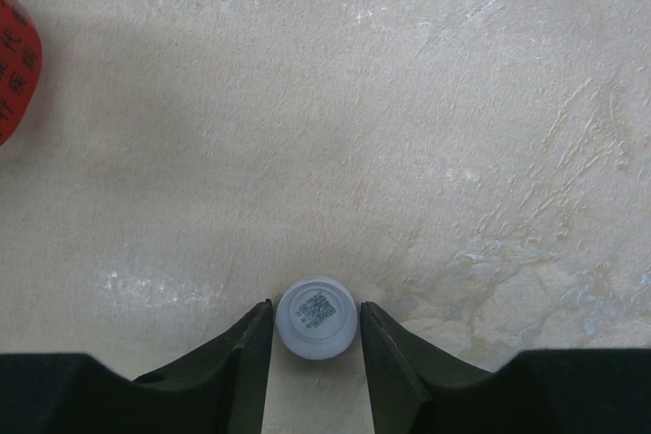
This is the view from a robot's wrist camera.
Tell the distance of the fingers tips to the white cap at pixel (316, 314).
0.4 cm
